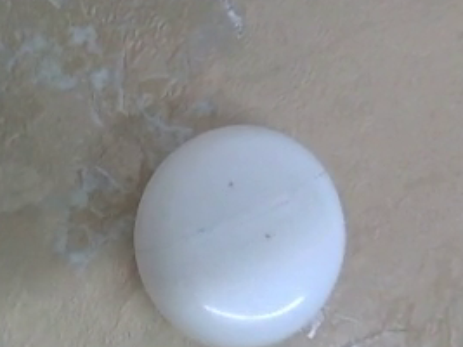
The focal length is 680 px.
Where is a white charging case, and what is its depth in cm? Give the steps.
Pixel: (240, 259)
Edge pixels: (189, 337), (289, 137)
Apparent size = sqrt((289 - 189)^2 + (337 - 137)^2) = 224 px
Physical size ≈ 4.9 cm
Depth = focal length * physical size / apparent size = 680 * 4.9 / 224 = 14.9 cm
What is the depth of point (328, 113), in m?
0.185
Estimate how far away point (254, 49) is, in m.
0.175
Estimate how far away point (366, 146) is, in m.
0.191
